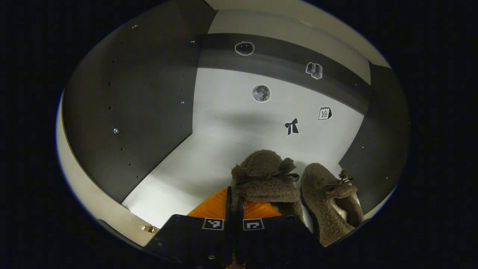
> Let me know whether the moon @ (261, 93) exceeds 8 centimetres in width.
no
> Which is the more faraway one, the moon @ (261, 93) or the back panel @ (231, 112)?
back panel
